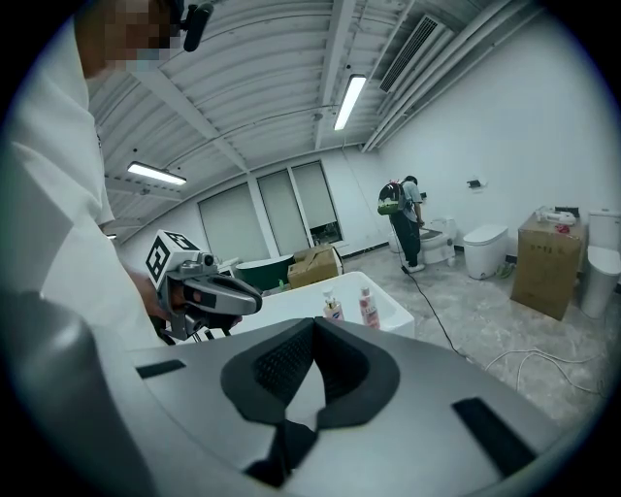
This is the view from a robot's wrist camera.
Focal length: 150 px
Input: Is the distance from the camera to the spot at pixel (x=243, y=258) smaller than the distance from the camera to the slim bottle at (x=369, y=305)? (yes/no)
Answer NOT_FOUND if you can't see it.
Output: No
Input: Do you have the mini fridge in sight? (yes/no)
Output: No
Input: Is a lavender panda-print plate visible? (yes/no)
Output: No
Input: the spot at pixel (x=329, y=210) further from lens than the spot at pixel (x=267, y=271)
(yes/no)
Output: Yes
Input: Can you tell how far the spot at pixel (x=357, y=291) is from the camera? Roughly is fine.
Output: 4 feet
